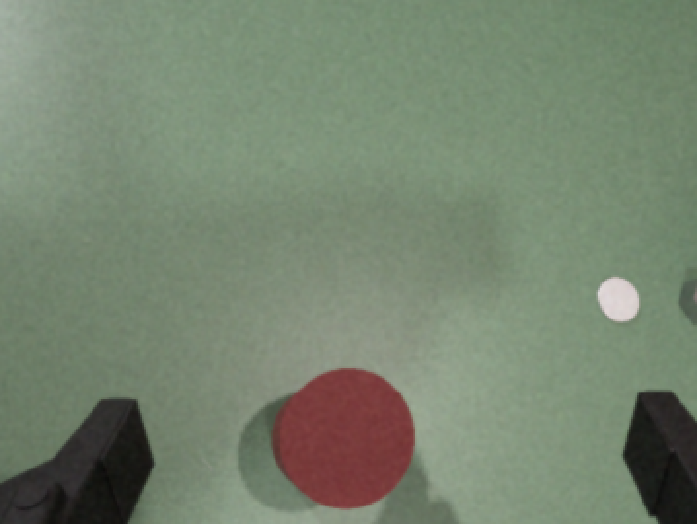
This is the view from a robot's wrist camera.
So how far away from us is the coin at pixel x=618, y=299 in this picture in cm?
25.0 centimetres.
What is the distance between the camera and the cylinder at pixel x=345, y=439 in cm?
16.5 centimetres.
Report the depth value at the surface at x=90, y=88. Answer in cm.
24.0 centimetres.
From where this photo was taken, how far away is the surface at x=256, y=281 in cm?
22.9 centimetres.
